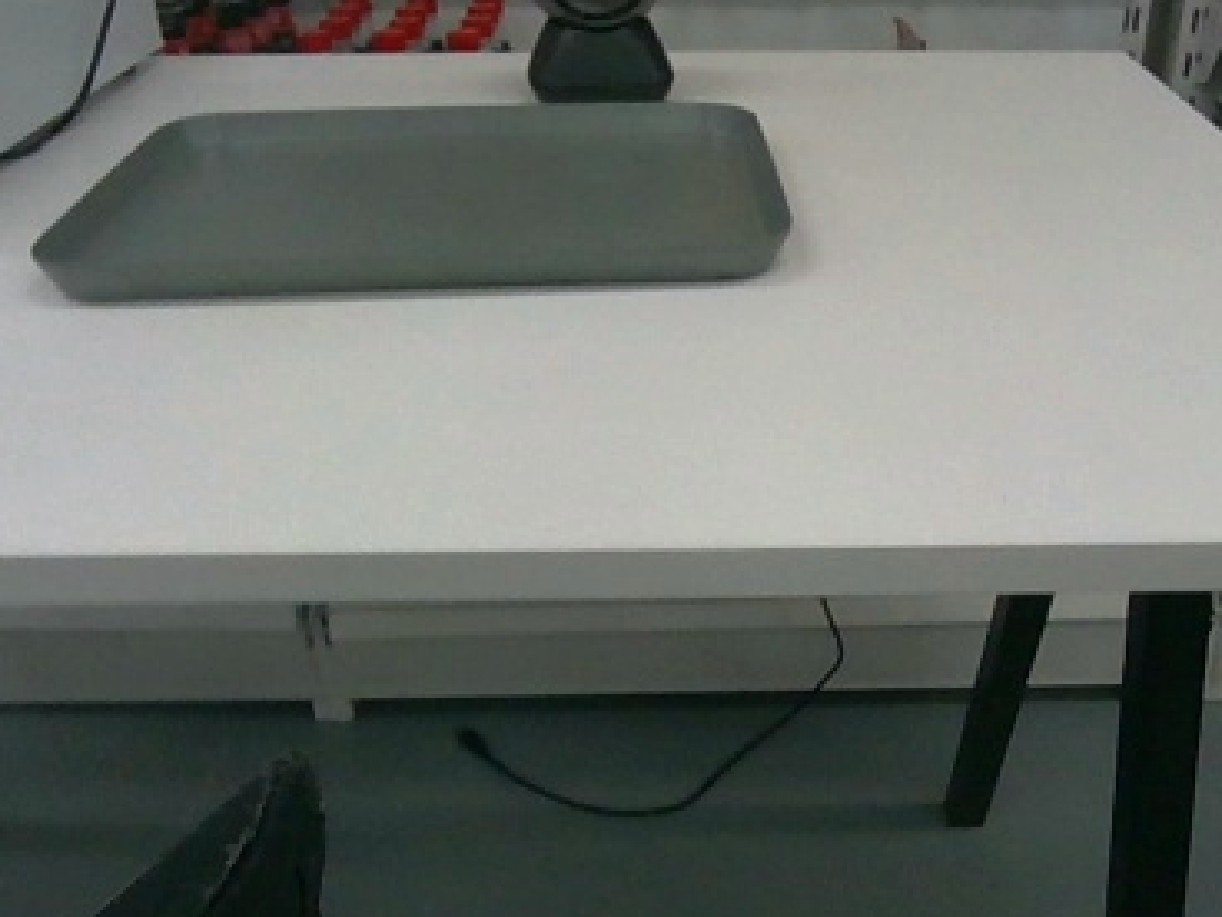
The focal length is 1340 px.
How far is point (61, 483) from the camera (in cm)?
46.6
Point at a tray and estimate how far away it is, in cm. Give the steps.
Location: (705, 191)
Endpoints: (69, 211), (780, 186)
Apparent size = sqrt((780 - 69)**2 + (211 - 186)**2) = 711 px
Actual size ~ 36.1 cm
Distance = focal length * actual size / apparent size = 1340 * 36.1 / 711 = 68.0 cm
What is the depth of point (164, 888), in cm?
8.2
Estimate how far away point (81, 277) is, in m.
0.598
